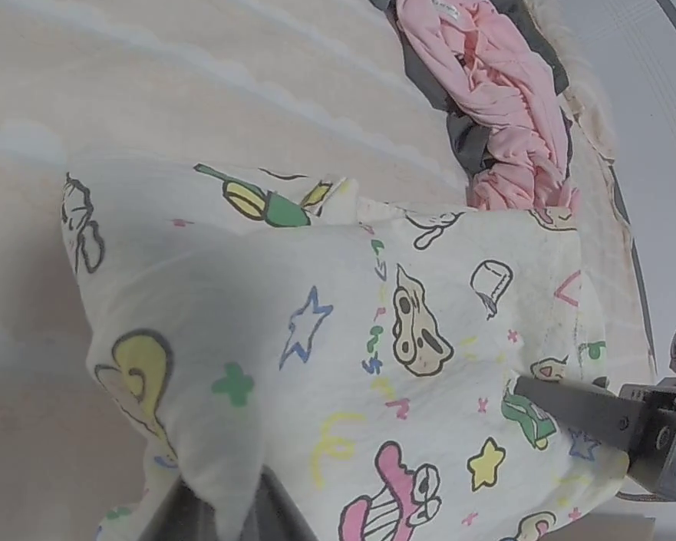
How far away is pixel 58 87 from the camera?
0.413ft

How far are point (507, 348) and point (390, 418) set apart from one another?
0.327 ft

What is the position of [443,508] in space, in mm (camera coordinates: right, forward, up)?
(41, 134, -84)

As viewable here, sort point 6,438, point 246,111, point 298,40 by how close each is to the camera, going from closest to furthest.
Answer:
point 6,438 < point 246,111 < point 298,40

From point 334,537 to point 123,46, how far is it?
21.3 cm

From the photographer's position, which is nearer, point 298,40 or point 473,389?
point 473,389

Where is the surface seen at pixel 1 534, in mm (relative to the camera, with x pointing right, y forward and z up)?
(-98, 80, -86)

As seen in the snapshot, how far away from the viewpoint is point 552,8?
991 millimetres

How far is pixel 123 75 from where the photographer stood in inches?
5.86

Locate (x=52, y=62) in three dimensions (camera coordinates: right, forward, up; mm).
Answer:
(-115, 126, 90)

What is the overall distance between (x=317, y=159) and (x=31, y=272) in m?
0.163

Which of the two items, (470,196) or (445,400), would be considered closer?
(445,400)

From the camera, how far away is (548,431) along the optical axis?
0.185 metres

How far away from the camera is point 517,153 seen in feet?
1.139

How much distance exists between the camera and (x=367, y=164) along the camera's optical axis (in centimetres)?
25.9

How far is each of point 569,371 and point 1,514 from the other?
10.04 inches

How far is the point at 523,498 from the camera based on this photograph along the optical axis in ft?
0.523

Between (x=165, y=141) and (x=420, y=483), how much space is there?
0.551 feet

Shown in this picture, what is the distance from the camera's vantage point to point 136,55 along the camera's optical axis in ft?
0.513

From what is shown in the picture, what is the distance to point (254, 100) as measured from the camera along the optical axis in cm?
20.3

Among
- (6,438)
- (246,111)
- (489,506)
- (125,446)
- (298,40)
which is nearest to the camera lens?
(6,438)

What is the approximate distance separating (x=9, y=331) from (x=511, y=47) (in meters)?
0.466

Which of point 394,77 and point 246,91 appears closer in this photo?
point 246,91
